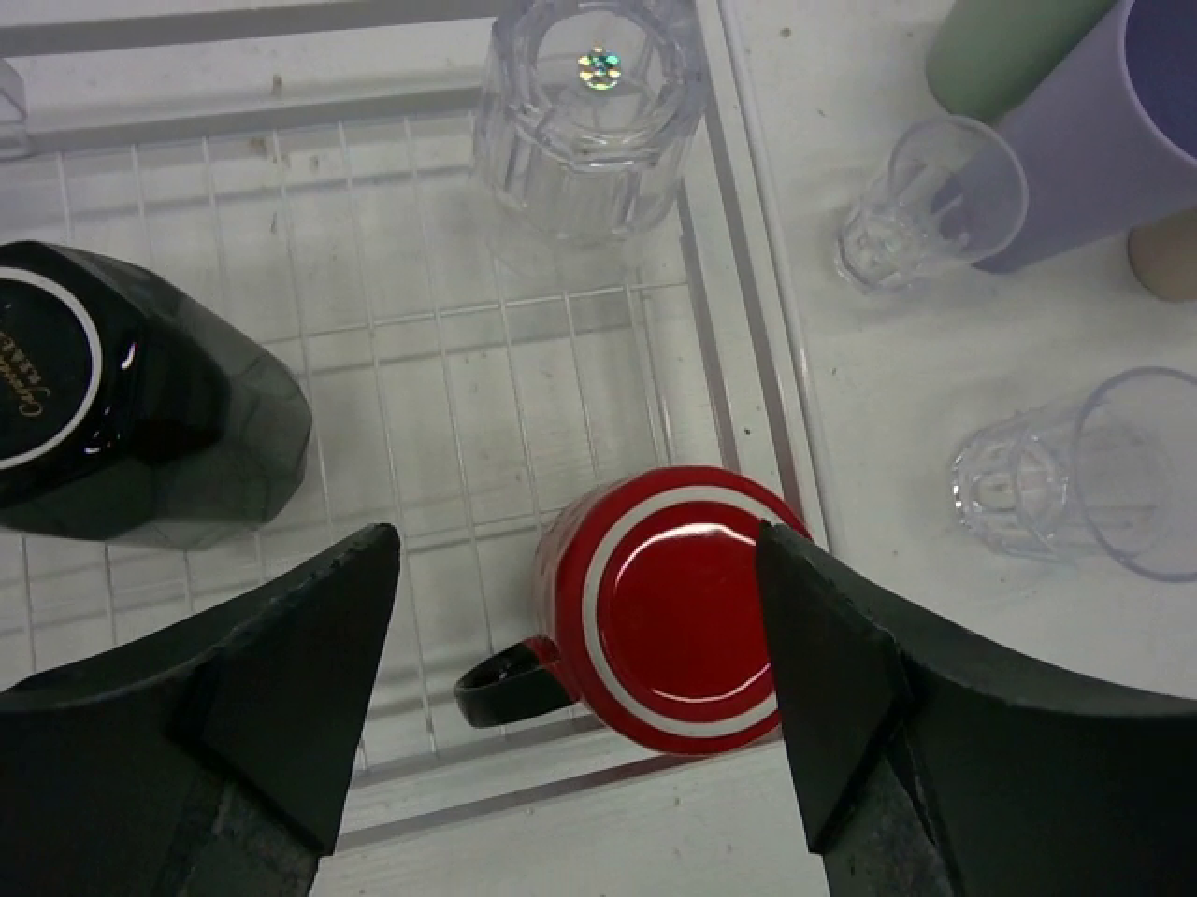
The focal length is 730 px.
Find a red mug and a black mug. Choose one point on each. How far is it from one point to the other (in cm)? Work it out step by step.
Red mug: at (646, 565), depth ≈ 20.2 cm
Black mug: at (156, 428), depth ≈ 17.5 cm
Offset across the image ≈ 12.5 cm
Depth offset = 20.2 − 17.5 = 2.7 cm
Distance = √(offset across the image² + depth offset²) = √(12.5² + 2.7²) = 12.8 cm
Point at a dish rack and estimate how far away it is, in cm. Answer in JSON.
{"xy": [479, 391], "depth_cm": 33.2}
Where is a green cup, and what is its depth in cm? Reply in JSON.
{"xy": [995, 47], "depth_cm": 33.3}
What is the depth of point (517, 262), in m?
0.343
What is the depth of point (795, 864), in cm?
32.7
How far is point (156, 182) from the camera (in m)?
0.321
